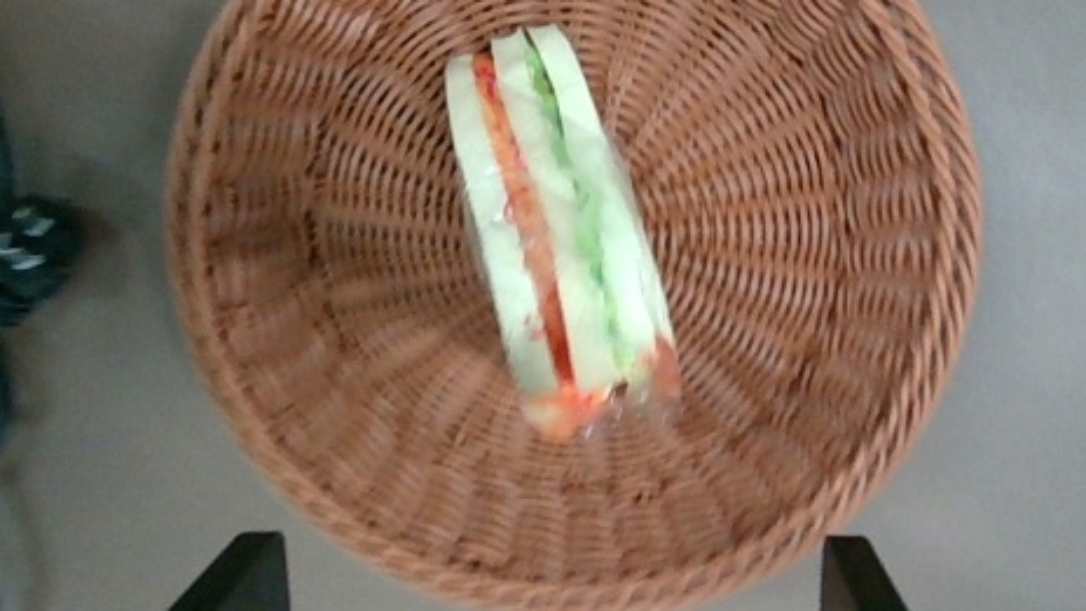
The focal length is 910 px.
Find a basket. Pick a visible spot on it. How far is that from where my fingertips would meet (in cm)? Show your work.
Where the fingertips would meet: at (561, 549), depth ≈ 16.3 cm
Basket: at (766, 69), depth ≈ 35.4 cm
Ahead = object depth - fingertip depth = 35.4 - 16.3 = 19.1 cm
Right of the fingertips ≈ 6.6 cm
Down from the fingertips ≈ -12.6 cm
Straight-line distance = √(ahead² + right² + down²) = √(19.1² + 6.6² + (-12.6)²) = 23.8 cm
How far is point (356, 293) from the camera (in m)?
0.373
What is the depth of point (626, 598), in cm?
34.8
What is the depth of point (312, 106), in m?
0.354
